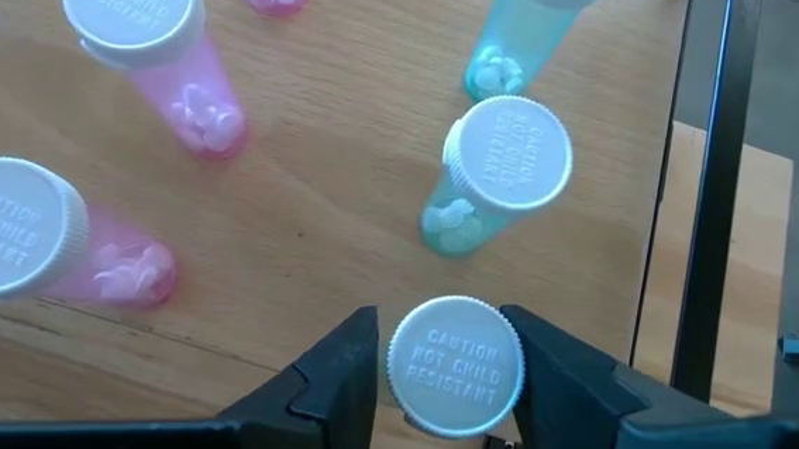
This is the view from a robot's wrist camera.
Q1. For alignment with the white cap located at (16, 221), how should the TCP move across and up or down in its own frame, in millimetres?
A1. 82 to the left and 31 up

